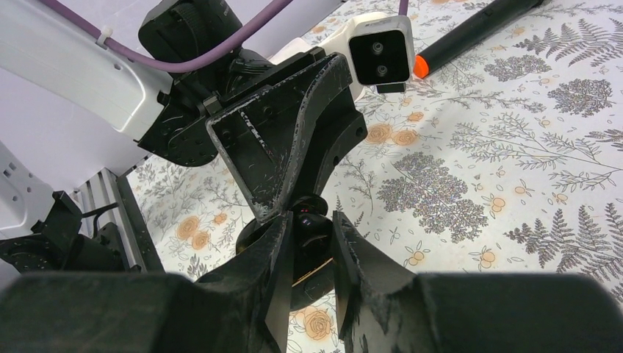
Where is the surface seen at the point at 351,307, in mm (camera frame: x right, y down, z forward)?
(10, 34, 84)

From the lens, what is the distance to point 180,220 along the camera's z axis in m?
0.481

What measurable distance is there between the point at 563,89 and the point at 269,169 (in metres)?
0.382

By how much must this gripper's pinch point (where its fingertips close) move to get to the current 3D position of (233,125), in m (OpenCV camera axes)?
(-0.049, -0.052, 0.049)

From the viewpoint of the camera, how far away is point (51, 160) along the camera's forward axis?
0.627m

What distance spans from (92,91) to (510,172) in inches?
15.43

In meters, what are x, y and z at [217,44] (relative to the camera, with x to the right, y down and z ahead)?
(-0.075, -0.104, 0.244)

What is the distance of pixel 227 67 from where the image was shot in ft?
0.869

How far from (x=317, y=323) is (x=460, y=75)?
1.237 ft

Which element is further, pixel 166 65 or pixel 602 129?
pixel 602 129

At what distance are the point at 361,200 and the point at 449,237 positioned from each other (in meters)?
0.108

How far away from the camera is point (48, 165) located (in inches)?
24.73

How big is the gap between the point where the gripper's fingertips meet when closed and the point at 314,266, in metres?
0.022

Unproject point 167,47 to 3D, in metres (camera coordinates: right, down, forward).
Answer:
(-0.112, -0.101, 0.241)

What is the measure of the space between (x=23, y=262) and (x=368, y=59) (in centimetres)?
42.9

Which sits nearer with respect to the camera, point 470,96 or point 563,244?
point 563,244

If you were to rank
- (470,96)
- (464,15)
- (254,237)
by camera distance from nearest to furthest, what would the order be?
(254,237)
(470,96)
(464,15)

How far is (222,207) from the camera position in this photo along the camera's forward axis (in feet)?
1.518

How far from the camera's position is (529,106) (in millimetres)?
370

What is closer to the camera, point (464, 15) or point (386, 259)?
point (386, 259)

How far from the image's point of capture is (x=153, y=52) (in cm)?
24.6

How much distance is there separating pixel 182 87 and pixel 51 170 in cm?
56.8

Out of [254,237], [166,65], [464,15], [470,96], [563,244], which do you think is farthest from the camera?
[464,15]

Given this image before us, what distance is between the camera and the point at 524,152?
33.6cm

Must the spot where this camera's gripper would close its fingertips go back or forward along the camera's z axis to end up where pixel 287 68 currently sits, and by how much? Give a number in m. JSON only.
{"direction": "forward", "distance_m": 0.063}

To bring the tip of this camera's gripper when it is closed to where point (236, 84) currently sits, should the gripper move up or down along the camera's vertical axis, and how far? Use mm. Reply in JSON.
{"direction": "up", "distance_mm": 94}

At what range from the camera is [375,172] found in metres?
0.396
